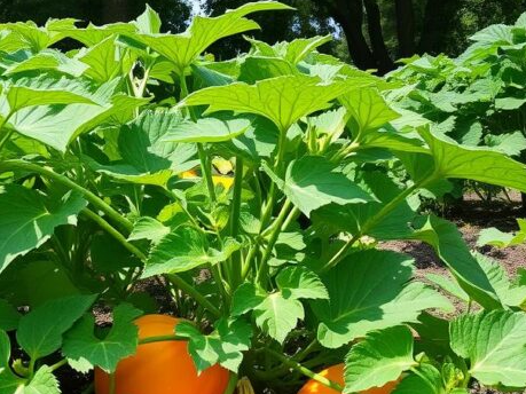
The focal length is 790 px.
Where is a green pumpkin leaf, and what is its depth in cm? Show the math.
Position in the image: (273, 96)
Endpoints: (181, 103), (362, 85)
Size in pixels = sqrt((362 - 181)**2 + (103 - 85)**2) = 182 px
True size ~ 22.9 cm
Distance from the camera = focal length * true size / size in pixels = 790 * 22.9 / 182 = 99.4 cm
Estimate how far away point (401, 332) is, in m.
1.040
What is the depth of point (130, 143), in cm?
114.8
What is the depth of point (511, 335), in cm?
103.2
